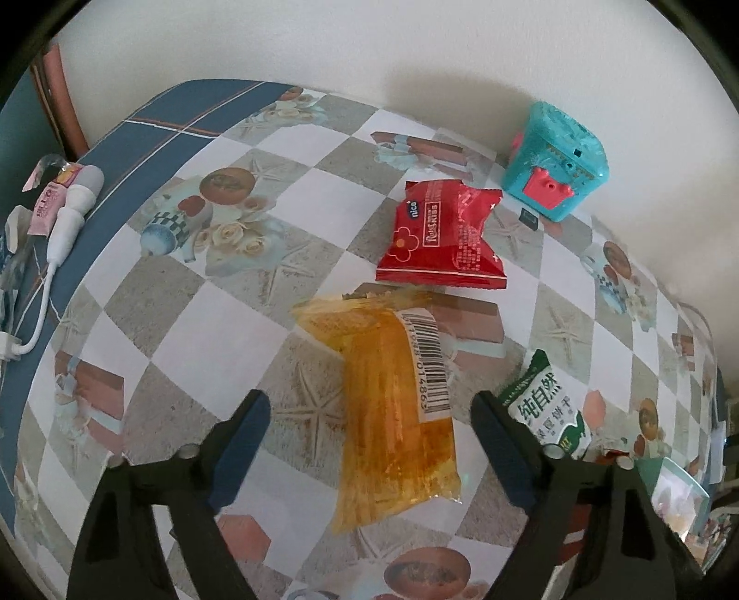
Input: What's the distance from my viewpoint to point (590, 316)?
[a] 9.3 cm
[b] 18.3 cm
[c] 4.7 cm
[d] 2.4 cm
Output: b
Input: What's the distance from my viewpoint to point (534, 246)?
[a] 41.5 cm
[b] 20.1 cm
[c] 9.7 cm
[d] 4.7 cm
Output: b
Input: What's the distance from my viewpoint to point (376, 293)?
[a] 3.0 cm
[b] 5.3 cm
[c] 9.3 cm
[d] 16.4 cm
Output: d
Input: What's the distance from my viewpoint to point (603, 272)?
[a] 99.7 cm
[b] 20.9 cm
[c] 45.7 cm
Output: b
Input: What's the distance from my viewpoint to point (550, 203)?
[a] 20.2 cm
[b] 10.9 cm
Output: a
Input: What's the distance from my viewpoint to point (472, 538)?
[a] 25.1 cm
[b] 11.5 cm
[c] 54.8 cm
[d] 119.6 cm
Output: b
